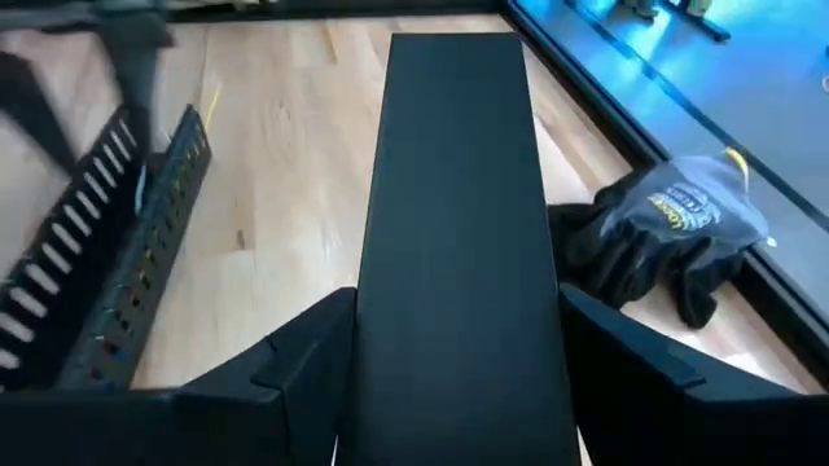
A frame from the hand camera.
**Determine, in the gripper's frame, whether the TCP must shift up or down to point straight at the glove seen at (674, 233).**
Move the gripper down.

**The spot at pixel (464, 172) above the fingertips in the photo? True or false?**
True.

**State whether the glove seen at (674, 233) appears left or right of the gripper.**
The glove seen at (674, 233)? right.

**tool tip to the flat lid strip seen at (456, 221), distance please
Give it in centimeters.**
roughly 2.2cm

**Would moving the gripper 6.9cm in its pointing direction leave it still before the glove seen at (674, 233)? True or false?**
true

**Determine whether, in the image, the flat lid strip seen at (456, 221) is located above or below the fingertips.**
The flat lid strip seen at (456, 221) appears above the fingertips in the image.

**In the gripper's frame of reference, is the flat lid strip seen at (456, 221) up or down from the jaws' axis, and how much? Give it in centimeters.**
The gripper should go 2.1cm up.

